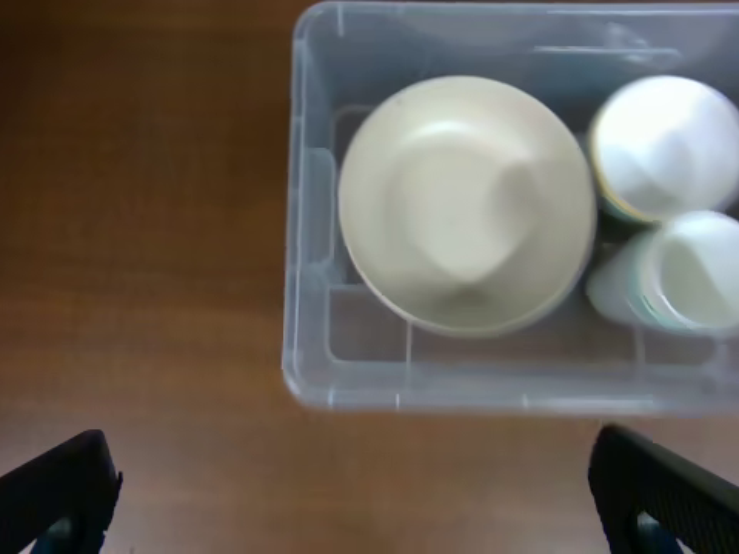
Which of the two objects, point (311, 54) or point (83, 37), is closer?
point (311, 54)

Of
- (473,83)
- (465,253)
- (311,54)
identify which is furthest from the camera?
(465,253)

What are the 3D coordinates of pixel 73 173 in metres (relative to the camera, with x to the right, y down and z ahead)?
(-0.285, -0.100, 0.471)

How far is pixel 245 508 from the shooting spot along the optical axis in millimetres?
436

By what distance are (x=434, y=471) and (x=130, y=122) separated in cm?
43.4

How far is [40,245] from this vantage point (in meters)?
0.463

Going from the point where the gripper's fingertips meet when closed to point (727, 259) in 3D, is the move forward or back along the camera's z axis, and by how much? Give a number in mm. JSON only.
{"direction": "forward", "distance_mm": 245}

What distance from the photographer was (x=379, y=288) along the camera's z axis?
0.387m

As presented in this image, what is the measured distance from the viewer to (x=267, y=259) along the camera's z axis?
462 mm

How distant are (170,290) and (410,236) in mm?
226

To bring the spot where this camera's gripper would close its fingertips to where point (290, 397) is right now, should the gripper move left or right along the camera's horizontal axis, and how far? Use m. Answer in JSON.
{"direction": "left", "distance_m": 0.068}

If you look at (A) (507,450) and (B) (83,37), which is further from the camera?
(B) (83,37)

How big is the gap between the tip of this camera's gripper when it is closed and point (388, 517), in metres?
0.384

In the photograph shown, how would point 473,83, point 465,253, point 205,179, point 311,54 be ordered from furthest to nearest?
point 205,179 > point 465,253 > point 473,83 > point 311,54

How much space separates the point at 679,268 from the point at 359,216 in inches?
9.07

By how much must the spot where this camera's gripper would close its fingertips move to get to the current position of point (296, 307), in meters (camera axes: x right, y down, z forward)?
(-0.045, -0.014, 0.228)

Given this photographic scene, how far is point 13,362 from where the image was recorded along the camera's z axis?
0.450 meters

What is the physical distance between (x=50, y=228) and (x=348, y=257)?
286 millimetres

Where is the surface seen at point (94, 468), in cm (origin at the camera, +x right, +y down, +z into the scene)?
(-4.9, 3.4, 8.7)

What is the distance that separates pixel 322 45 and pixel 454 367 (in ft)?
0.945

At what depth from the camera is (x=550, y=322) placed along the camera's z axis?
1.495 feet

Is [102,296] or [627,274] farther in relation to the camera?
[102,296]

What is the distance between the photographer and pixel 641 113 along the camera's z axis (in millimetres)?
418

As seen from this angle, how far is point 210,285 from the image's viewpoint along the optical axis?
459 millimetres

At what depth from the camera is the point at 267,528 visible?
1.423 feet

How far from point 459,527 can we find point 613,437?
0.395m

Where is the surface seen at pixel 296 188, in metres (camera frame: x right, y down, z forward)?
(-0.049, -0.059, 0.335)
